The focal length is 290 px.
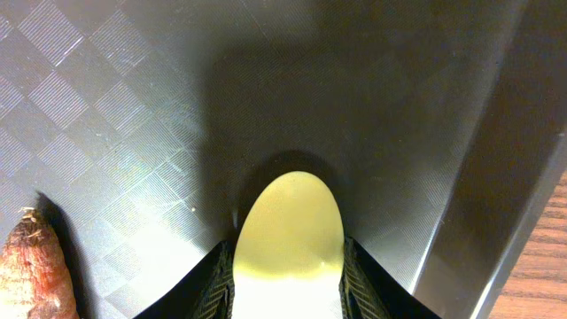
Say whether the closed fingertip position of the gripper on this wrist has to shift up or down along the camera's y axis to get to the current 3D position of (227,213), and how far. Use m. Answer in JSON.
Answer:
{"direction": "up", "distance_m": 0.018}

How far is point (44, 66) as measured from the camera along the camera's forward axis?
7.6 cm

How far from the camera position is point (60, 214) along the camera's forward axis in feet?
0.297

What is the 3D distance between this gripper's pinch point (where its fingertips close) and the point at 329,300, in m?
0.023

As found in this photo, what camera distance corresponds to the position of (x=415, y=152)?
8.4cm

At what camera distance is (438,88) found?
78 millimetres

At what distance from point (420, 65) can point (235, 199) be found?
0.065 m

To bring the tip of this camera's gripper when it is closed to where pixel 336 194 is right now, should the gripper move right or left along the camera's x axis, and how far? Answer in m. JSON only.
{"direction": "right", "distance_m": 0.017}

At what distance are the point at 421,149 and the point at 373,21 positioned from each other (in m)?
0.038

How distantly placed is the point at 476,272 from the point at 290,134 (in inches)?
2.83

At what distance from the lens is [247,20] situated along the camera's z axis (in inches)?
2.86

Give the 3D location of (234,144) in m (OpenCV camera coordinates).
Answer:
(-0.013, -0.004, 0.083)

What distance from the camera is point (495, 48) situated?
2.93 inches

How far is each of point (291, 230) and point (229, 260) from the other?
0.021m

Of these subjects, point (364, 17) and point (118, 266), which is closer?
point (364, 17)

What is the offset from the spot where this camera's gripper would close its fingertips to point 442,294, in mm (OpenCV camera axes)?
(55, 11, 2)

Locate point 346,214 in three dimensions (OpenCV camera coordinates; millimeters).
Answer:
(21, 18, 90)

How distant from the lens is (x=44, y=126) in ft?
0.267

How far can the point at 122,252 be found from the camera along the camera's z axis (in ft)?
0.312

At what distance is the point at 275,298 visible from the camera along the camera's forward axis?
8.9 centimetres

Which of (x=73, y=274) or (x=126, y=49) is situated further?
(x=73, y=274)

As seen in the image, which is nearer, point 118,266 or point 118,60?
point 118,60

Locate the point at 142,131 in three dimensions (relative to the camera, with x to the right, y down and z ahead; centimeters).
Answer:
(-4.0, -0.8, 8.2)

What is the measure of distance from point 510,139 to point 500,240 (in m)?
0.029
